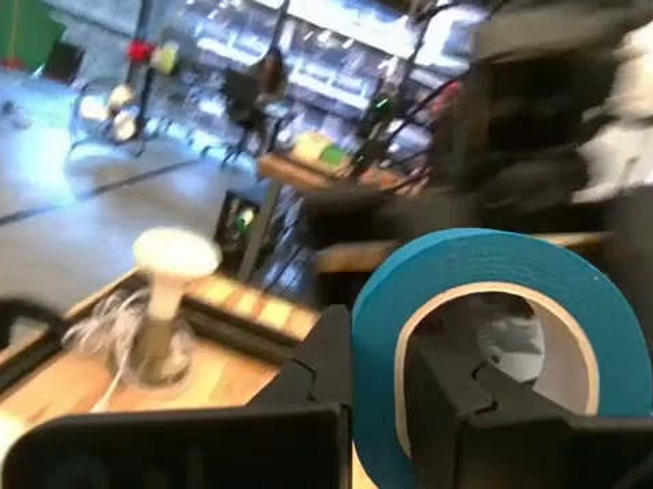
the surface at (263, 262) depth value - 99.2 inches
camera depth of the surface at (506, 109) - 6.7 inches
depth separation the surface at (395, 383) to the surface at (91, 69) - 162.6 inches
